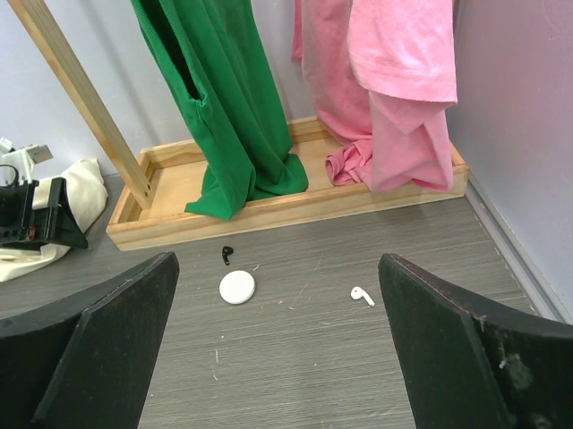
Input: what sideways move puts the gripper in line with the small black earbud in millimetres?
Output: left: 81 millimeters
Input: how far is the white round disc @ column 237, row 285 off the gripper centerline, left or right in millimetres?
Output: left: 58 millimeters
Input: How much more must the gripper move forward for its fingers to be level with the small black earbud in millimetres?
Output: 228 millimeters
